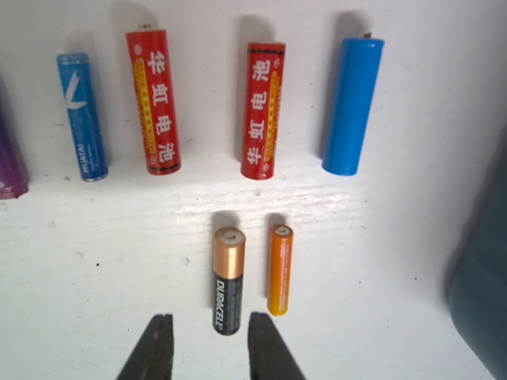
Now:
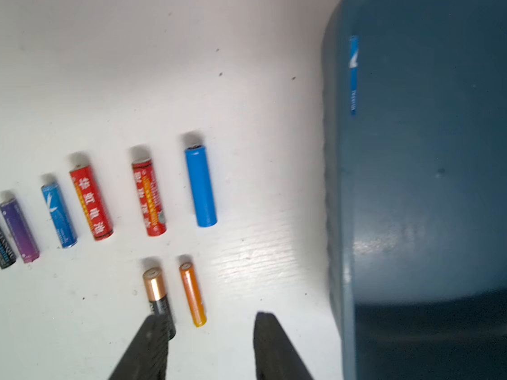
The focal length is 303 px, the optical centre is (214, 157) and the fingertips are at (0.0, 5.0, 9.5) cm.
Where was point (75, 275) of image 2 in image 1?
[92, 228]
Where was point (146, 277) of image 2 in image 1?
[222, 242]
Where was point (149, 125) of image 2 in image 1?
out of view
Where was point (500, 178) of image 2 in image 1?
out of view
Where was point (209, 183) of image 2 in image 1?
[369, 105]
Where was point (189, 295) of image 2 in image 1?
[275, 271]
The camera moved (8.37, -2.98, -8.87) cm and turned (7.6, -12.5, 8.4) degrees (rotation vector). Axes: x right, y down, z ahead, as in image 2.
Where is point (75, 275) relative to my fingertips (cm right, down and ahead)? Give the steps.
Same point in image 1: (92, 228)
Lens distortion: small
Without the rotation = (92, 228) rotated by (-7.6, 12.5, -8.4) degrees = (174, 279)
Shift in x = 174 - 75 = 99 px
Pixels from centre = 174 - 214 = -40 px
Depth = (focal length × move right - pixels from centre × move ahead) / shift = (303 × 8.37 - (-40) × (-8.87)) / 99 = (2536.11 - 354.8) / 99 = 2181.31 / 99 = 22.0 cm
Right of the camera ≈ -10.1 cm
Down from the camera ≈ 8.0 cm
From the fingertips = (right, down, depth) - fingertips = (-10.1, 8.0, 22.0) - (0.0, 5.0, 9.5) = (-10.1, 3.0, 12.5) cm
If I closed now, would that point be between the fingertips? no
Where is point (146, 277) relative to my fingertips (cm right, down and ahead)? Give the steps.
Same point in image 1: (222, 242)
Lens distortion: small
Without the rotation = (222, 242) rotated by (-7.6, 12.5, -8.4) degrees = (308, 284)
Shift in x = 308 - 146 = 162 px
Pixels from centre = 308 - 214 = 94 px
Depth = (focal length × move right - pixels from centre × move ahead) / shift = (303 × 8.37 - 94 × (-8.87)) / 162 = (2536.11 - (-833.78)) / 162 = 3369.89 / 162 = 20.8 cm
Right of the camera ≈ -4.7 cm
Down from the camera ≈ 7.7 cm
From the fingertips = (right, down, depth) - fingertips = (-4.7, 7.7, 20.8) - (0.0, 5.0, 9.5) = (-4.7, 2.7, 11.3) cm
If I closed now, would that point be between the fingertips? no
